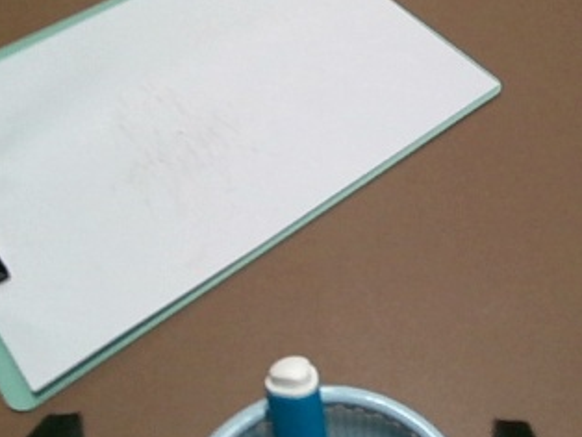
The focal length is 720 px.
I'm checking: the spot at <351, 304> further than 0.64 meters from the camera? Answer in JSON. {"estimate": false}
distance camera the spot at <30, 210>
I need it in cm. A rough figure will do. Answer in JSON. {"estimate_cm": 38}
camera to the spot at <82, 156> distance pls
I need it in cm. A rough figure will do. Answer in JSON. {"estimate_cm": 40}
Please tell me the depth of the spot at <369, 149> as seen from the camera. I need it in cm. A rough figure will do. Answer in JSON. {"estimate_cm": 39}
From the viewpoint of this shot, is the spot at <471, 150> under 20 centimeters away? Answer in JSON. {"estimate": false}
